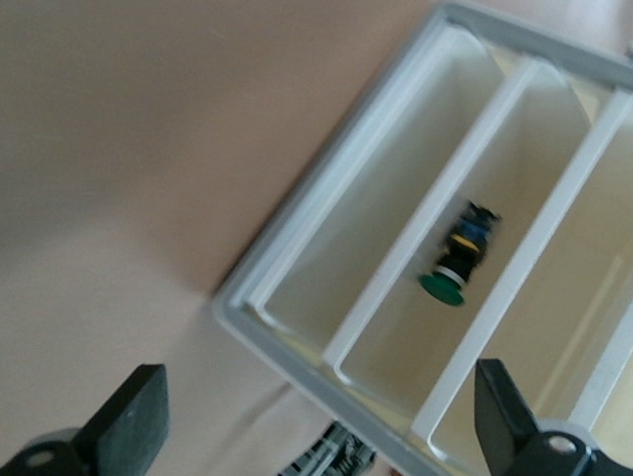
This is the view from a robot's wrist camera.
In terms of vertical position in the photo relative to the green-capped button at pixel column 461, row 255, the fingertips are further down.
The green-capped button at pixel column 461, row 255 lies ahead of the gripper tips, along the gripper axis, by 25.9 cm.
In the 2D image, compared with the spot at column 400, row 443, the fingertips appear higher.
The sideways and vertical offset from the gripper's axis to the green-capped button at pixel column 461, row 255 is 9.5 cm to the right and 2.5 cm down.
